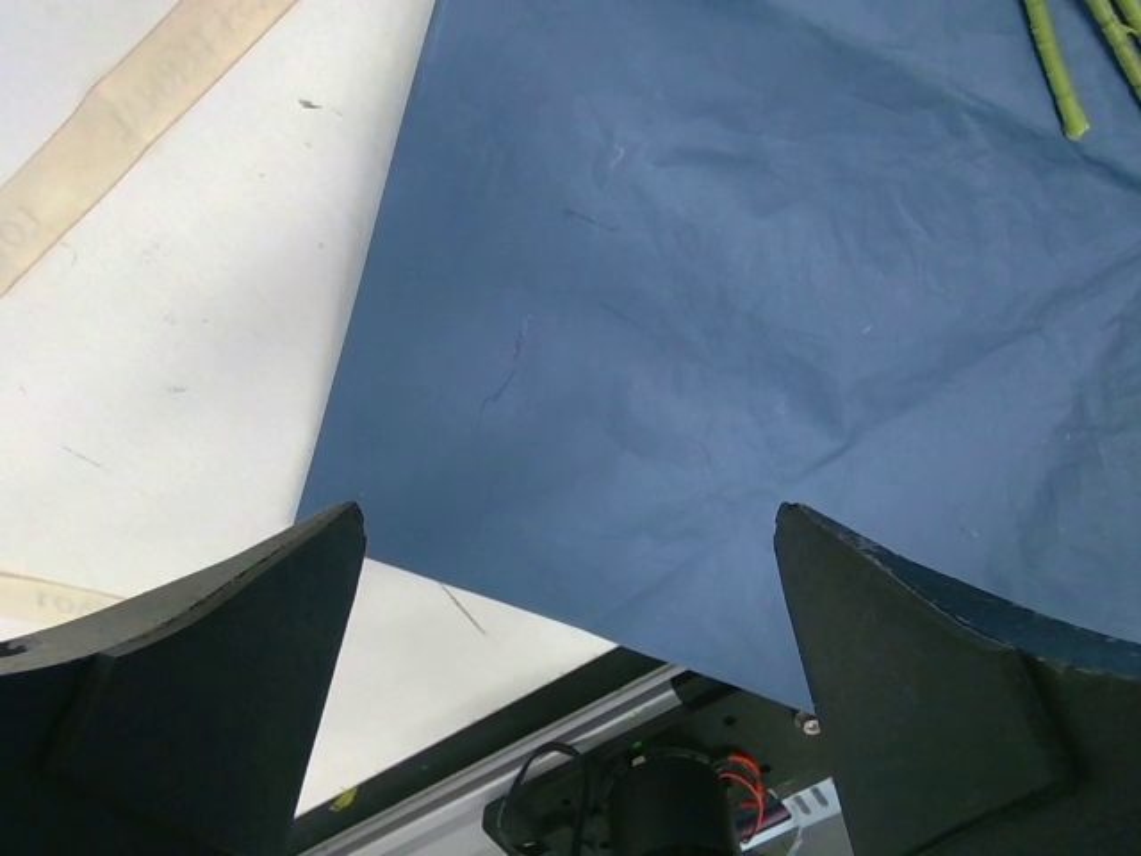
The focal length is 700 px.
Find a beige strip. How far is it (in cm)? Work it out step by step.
Location: (143, 107)
Endpoints: (89, 89), (149, 149)
Span in the image = sqrt((149 - 89)^2 + (149 - 89)^2) = 85 px
Actual span: about 2.8 cm
Distance = focal length * actual span / span in the image = 700 * 2.8 / 85 = 23.1 cm
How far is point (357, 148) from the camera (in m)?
0.25
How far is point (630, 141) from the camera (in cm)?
25.1
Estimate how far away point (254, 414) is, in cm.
28.5
